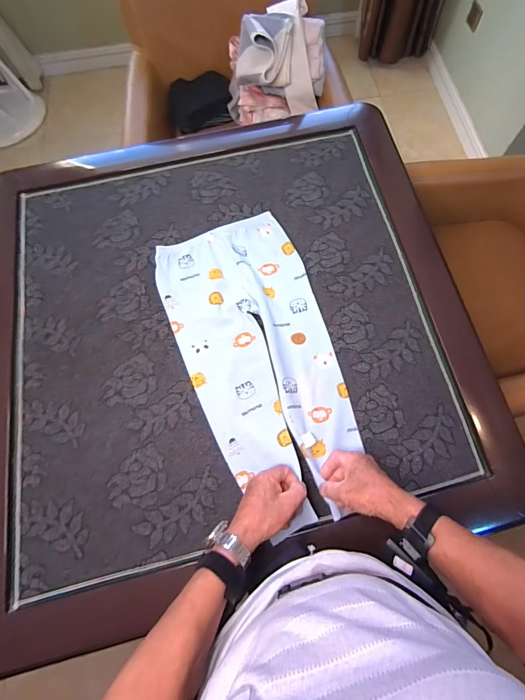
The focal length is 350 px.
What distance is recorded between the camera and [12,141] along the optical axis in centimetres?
180.2

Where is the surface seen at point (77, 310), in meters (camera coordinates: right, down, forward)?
(-0.363, -0.089, 0.742)

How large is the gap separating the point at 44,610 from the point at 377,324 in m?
0.756

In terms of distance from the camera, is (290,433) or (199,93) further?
(199,93)

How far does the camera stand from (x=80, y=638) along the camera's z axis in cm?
69.4

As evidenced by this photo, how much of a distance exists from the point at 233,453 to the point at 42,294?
19.98 inches

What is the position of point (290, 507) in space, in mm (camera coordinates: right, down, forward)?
(46, 219, 531)

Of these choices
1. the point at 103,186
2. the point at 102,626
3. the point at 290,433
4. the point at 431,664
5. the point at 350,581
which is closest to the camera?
the point at 431,664

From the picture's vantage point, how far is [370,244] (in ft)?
2.303

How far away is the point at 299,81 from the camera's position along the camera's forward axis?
0.958 m

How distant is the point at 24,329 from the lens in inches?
29.46

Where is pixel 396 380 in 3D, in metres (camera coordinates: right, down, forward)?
(0.254, 0.051, 0.638)

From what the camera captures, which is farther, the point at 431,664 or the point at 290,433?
the point at 290,433

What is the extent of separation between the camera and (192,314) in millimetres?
711

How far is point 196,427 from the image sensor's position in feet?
2.183

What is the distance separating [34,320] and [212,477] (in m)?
0.472

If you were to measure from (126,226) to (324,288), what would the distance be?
17.90 inches

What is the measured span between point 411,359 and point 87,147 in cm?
227.9

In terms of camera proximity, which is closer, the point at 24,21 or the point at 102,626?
the point at 102,626

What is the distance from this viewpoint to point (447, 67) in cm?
151.5

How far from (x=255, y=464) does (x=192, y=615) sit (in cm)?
22.8

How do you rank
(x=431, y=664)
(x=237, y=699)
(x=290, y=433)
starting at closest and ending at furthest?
(x=431, y=664)
(x=237, y=699)
(x=290, y=433)

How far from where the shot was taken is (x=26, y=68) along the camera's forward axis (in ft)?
5.856
